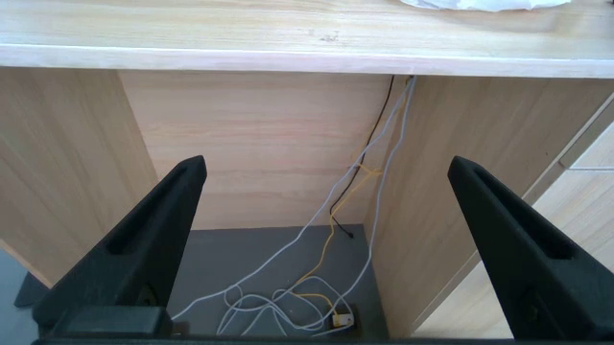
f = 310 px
More than 200 cm between the camera and the spot at [451, 116]? Yes or no?
Answer: No
More than 20 cm between the camera and the spot at [184, 34]? Yes or no?
Answer: Yes
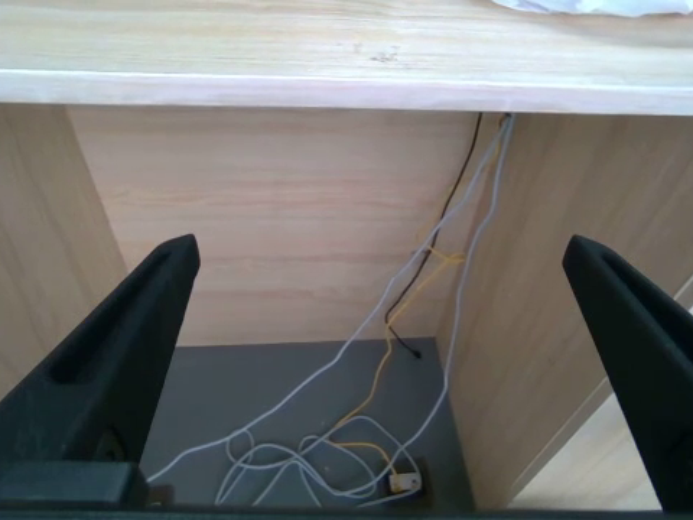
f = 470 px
More than 20 cm between the camera and the spot at [487, 44]? Yes or no?
Answer: Yes
More than 50 cm between the camera and the spot at [254, 348]? Yes or no?
Answer: Yes
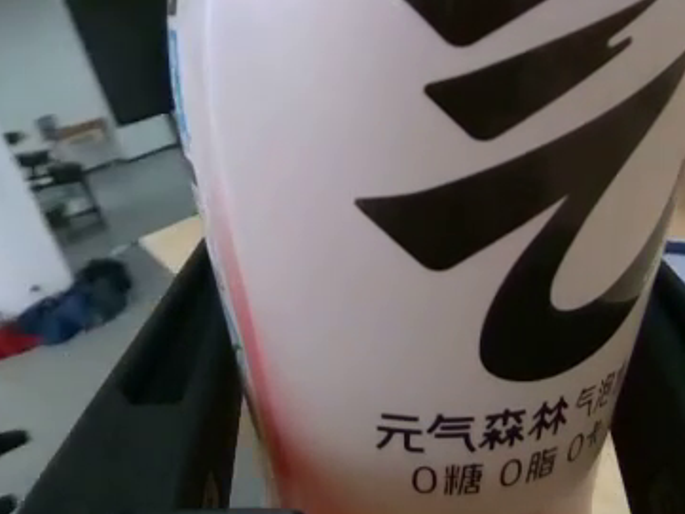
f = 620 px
More than 4.4 cm between the camera and the spot at [420, 469]? Yes or no?
Answer: Yes
More than 10 cm between the camera and the spot at [386, 503]? Yes or no?
Answer: No
